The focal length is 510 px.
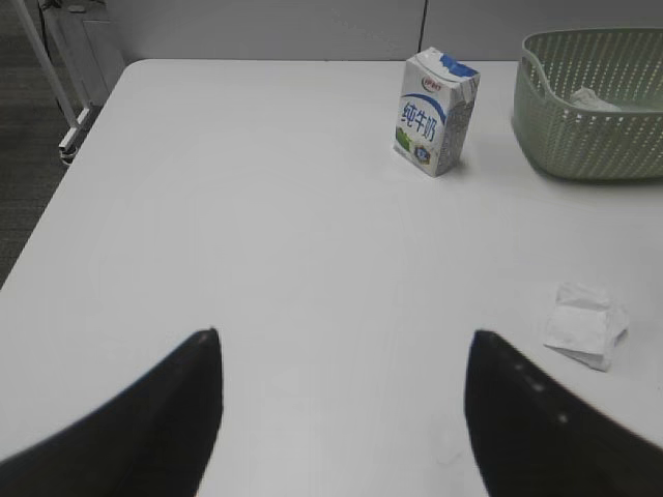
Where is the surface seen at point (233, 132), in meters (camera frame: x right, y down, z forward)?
(-0.114, -0.115, 0.575)

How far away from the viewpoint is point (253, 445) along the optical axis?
34.1cm

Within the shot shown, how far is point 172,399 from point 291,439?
0.28 meters

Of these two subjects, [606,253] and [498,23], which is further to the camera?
[498,23]

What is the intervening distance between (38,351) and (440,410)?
302mm

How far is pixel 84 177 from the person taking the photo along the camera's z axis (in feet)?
1.72

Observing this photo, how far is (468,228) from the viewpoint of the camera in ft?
1.55

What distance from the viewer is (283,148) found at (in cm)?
55.4

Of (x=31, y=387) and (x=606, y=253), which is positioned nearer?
(x=31, y=387)

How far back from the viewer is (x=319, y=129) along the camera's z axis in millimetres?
577

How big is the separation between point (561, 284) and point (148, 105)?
1.611 ft

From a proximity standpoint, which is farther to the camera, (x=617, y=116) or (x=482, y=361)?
(x=617, y=116)

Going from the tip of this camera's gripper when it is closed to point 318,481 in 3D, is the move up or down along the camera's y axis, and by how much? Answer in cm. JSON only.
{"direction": "down", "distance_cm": 12.6}

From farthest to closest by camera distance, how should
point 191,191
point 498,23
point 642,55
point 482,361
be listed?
point 498,23
point 642,55
point 191,191
point 482,361

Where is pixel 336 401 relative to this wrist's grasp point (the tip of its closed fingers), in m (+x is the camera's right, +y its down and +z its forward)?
(-0.001, 0.086, 0.241)

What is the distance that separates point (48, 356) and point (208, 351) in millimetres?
343

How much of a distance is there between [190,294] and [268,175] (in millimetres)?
159

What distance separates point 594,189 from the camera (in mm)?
508

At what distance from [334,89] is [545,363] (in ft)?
1.33

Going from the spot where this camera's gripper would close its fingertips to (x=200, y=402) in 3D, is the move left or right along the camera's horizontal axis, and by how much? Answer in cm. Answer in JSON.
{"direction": "left", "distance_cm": 2.9}

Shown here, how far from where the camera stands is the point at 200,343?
10.8 centimetres

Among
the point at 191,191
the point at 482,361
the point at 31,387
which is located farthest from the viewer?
the point at 191,191

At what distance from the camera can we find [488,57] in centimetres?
66.9

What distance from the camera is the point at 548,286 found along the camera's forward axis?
0.43 meters

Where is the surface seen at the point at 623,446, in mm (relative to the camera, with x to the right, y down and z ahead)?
(41, 30, 73)

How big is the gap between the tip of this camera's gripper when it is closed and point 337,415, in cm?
25.3

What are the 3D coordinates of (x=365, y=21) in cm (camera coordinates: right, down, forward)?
(3.8, -26.4, 63.5)
